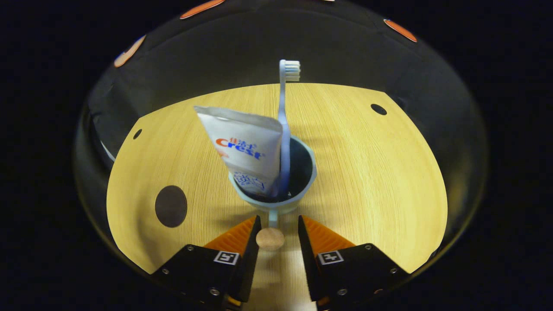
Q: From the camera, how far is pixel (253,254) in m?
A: 0.088 m.
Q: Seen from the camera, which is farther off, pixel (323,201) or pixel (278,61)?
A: Pixel (278,61).
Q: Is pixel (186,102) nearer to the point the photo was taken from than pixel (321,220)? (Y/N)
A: N.
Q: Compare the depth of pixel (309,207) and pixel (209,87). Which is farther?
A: Pixel (209,87).
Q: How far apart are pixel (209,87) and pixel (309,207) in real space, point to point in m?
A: 0.457 m.
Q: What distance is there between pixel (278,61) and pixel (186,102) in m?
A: 0.334 m.
